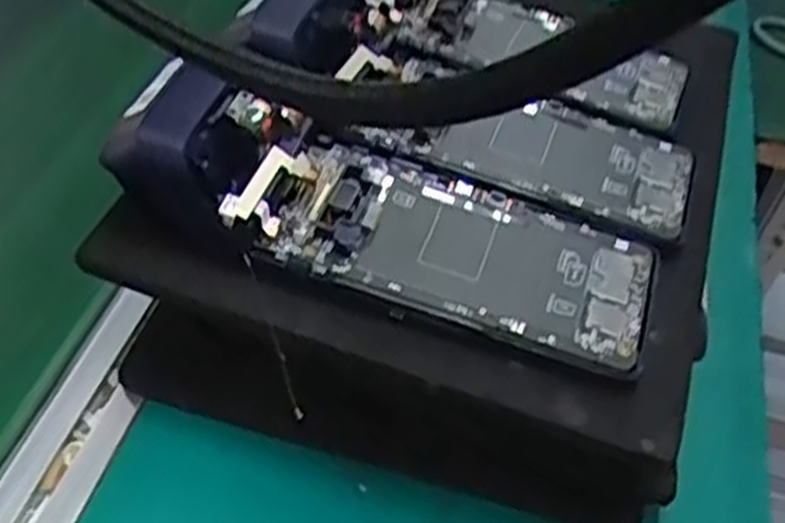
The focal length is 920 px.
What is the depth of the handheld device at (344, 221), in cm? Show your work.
Opposite edges: (119, 123), (645, 326)
Actual size ≈ 23.6 cm
Size in pixels = √((645 − 119)² + (326 − 123)²) = 564 px
Depth = focal length × actual size ÷ size in pixels = 920 × 23.6 ÷ 564 = 38.5 cm
